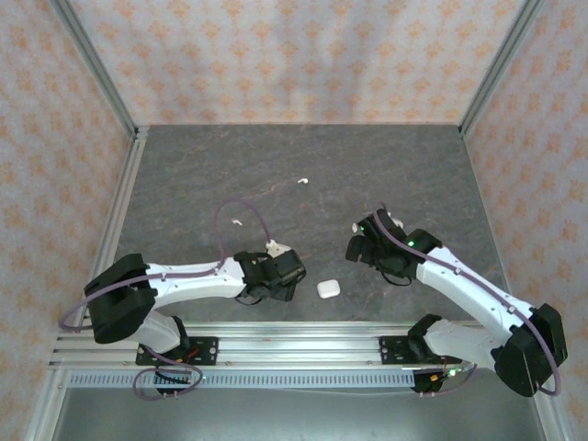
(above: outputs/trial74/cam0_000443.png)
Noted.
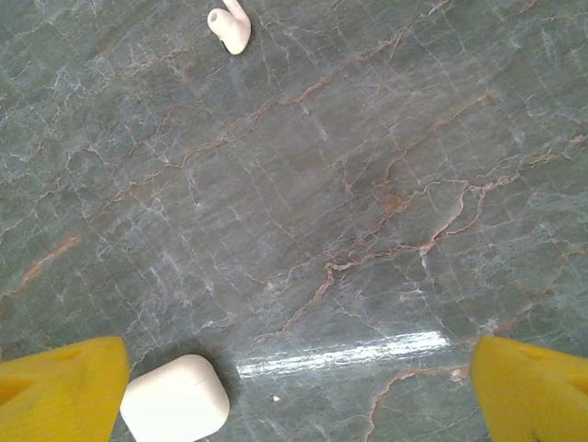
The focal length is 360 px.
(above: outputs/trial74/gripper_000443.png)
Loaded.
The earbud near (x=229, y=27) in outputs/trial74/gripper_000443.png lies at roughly 17.4 cm from the camera.
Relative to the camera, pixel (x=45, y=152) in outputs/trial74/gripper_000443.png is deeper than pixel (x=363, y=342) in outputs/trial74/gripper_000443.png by 2.8 cm.
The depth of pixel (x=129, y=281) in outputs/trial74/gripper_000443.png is 21.2 cm.
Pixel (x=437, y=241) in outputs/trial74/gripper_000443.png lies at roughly 17.7 cm from the camera.
